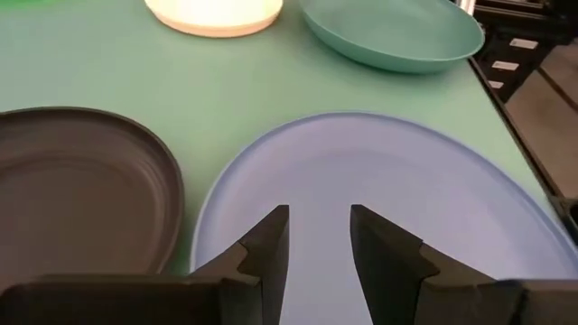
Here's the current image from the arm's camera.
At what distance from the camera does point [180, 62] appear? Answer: Roughly 32.7 cm from the viewpoint.
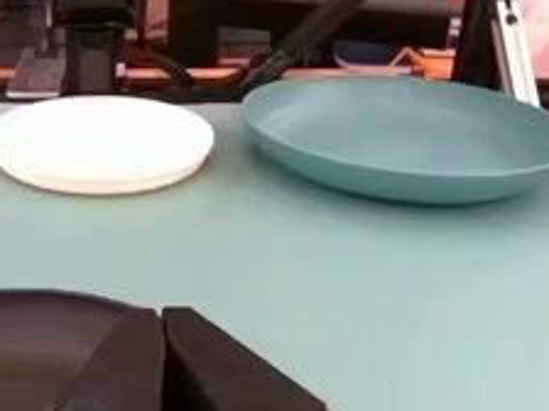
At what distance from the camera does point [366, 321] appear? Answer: Roughly 46.1 cm from the viewpoint.
